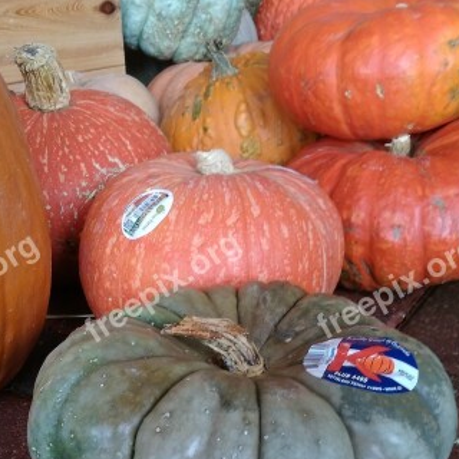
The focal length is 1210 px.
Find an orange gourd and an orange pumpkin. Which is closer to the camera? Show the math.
Orange gourd: at (233, 112), depth ≈ 133.3 cm
Orange pumpkin: at (205, 230), depth ≈ 101.1 cm
Comparison: 101.1 < 133.3
Closer to the camera: orange pumpkin
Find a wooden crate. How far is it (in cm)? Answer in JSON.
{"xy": [43, 10], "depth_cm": 139.2}
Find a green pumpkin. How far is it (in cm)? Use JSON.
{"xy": [238, 438], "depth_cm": 80.6}
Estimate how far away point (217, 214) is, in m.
1.014
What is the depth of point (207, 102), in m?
1.339
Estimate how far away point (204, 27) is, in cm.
158.9
